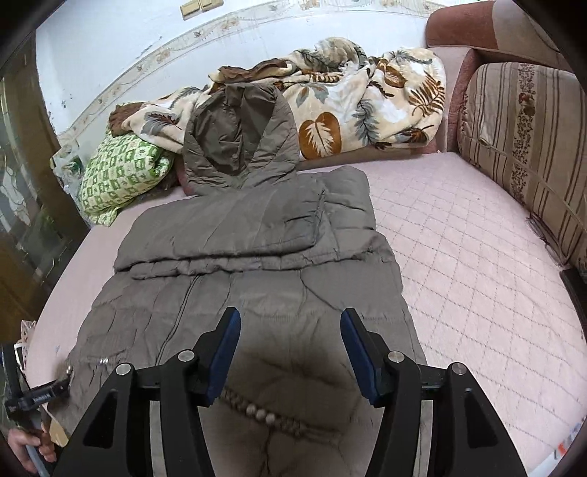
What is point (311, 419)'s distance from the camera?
14.6 cm

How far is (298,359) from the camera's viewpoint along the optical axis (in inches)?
7.50

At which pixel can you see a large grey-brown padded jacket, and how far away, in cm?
[256,257], 28.8 cm

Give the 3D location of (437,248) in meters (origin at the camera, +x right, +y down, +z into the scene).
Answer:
(0.211, -0.007, 0.274)

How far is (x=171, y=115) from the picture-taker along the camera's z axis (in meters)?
0.53

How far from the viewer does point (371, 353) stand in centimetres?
7.9

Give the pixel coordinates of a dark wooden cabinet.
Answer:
(22, 219)

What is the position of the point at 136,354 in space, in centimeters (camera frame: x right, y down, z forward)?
(-19.2, 12.6, 21.5)

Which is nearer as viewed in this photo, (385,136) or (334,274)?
(334,274)

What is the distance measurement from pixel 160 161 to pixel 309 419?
701 millimetres

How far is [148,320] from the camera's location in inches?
10.20

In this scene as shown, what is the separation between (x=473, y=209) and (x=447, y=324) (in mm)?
253

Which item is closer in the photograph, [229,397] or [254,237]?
[229,397]

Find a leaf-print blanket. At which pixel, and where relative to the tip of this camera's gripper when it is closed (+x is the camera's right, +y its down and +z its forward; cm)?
(349,109), offset (13.7, -37.2, 31.0)

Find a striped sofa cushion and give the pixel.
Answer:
[524,146]

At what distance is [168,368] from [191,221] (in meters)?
0.31

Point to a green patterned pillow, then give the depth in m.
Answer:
(121,176), 0.523 m

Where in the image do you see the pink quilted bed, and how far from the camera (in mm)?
[458,257], 252 mm

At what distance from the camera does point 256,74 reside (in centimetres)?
50.1

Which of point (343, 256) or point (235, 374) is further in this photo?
point (343, 256)

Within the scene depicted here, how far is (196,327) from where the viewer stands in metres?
0.24

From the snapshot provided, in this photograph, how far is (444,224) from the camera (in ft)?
0.99

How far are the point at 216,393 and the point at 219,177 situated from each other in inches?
19.96
